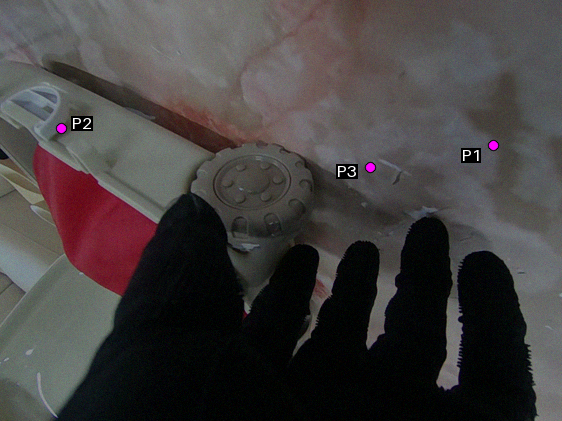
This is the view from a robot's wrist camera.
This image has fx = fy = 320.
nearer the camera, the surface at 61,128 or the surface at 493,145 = surface at 493,145
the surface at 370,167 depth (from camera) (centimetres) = 14.1
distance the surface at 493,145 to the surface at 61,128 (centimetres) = 19.4
